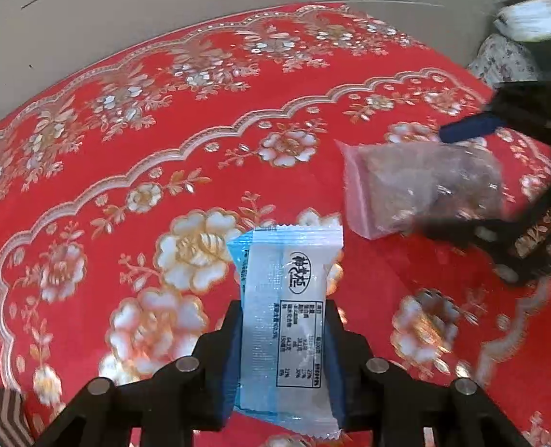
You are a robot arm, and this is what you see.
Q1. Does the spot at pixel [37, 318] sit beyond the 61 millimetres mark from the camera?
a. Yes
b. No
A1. a

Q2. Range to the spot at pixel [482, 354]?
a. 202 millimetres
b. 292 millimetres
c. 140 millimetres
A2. c

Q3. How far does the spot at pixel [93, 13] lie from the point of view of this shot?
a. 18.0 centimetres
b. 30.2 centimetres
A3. b

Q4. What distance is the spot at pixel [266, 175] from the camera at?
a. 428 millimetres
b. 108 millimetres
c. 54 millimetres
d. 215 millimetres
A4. d

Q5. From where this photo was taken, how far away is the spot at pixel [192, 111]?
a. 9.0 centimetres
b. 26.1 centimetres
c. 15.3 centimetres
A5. b

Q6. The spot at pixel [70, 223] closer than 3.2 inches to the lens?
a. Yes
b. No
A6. b

